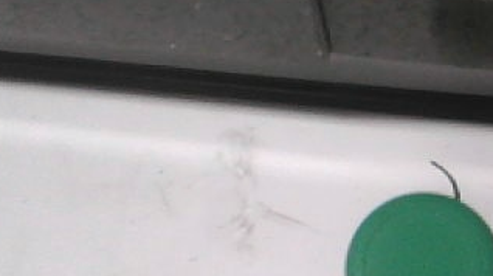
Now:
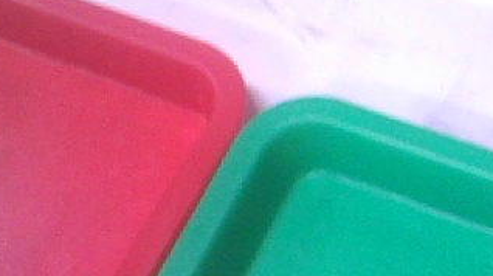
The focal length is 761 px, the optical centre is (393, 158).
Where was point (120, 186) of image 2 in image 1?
out of view
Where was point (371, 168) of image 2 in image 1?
out of view
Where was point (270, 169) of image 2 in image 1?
out of view
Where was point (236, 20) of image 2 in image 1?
out of view
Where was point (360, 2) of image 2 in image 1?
out of view
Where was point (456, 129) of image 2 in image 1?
out of view
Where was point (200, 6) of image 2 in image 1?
out of view
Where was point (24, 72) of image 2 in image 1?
out of view
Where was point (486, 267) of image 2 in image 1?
out of view
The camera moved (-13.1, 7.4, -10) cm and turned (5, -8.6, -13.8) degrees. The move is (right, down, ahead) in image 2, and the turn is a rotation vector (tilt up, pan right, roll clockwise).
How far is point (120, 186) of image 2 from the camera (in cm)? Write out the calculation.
Match in image 1: out of view, so can't triangulate
Estimated depth ≈ 35.5 cm
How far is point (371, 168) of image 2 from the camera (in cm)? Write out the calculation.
Match in image 1: out of view, so can't triangulate
Estimated depth ≈ 34.0 cm
